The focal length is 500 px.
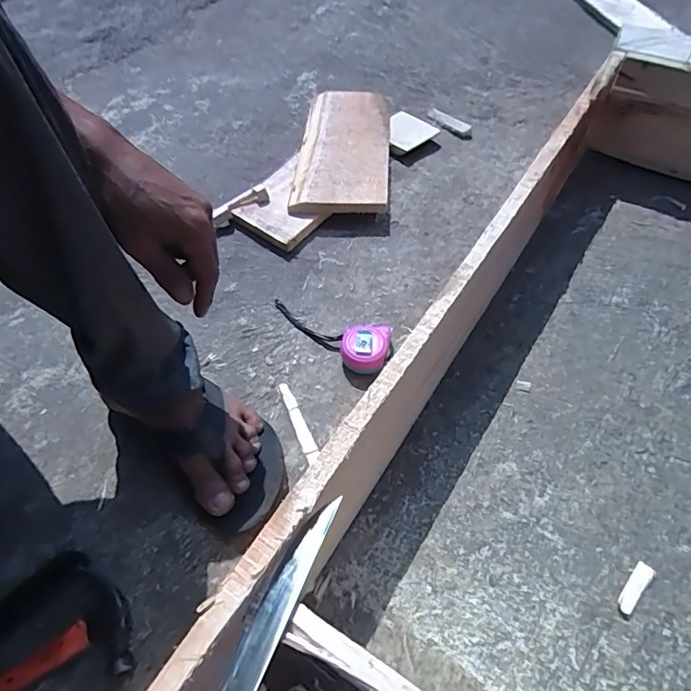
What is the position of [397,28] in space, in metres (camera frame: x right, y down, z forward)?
(0.120, -0.728, 1.141)

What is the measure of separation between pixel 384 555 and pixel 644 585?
23.9 centimetres

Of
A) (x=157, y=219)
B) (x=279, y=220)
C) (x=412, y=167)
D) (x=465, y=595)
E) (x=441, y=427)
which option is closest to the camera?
(x=157, y=219)

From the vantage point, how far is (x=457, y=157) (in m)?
0.849

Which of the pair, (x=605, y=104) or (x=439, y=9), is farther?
(x=439, y=9)

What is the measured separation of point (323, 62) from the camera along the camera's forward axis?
1.058 m

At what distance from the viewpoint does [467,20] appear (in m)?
1.125

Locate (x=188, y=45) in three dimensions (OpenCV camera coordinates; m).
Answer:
(-0.355, -0.678, 1.121)

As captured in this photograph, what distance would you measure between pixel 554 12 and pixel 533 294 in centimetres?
90.0

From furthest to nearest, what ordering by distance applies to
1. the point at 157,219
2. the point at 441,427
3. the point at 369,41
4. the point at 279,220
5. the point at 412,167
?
the point at 369,41
the point at 412,167
the point at 279,220
the point at 441,427
the point at 157,219

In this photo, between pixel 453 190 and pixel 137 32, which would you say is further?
pixel 137 32

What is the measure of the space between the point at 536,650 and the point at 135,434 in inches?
17.72

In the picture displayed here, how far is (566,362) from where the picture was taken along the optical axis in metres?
0.610

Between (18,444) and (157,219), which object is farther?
(18,444)

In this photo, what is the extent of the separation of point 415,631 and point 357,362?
28.3 centimetres

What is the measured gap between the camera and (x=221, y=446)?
1.660ft

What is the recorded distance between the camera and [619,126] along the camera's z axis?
30.98 inches

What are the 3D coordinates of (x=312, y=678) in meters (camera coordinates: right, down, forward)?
(-0.028, 0.287, 0.427)

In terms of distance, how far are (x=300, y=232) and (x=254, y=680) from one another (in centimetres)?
56.0

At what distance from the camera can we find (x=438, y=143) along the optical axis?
2.863 ft

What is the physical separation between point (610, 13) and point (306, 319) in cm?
107.2

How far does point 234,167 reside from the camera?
860mm

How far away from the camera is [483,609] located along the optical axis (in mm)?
453
